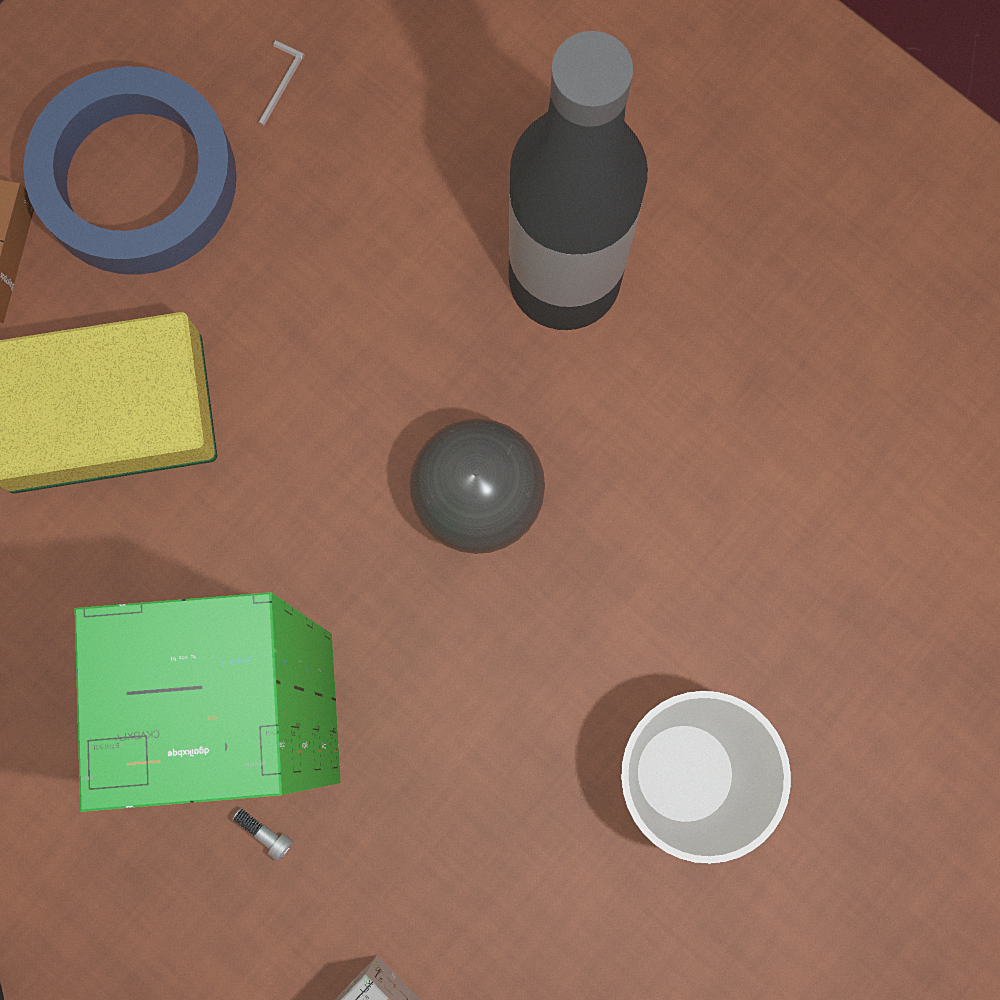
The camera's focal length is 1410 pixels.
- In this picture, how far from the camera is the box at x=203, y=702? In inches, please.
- 20.4 inches
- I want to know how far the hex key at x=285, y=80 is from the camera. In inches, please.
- 30.0 inches
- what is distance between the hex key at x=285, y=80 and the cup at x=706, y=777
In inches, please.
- 17.0 inches
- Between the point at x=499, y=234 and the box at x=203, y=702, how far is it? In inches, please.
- 13.2 inches
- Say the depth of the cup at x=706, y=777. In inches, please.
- 27.4 inches
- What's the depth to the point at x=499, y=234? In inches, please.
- 29.6 inches
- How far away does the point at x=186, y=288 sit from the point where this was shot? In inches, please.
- 29.4 inches
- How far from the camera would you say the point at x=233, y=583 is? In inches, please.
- 28.3 inches
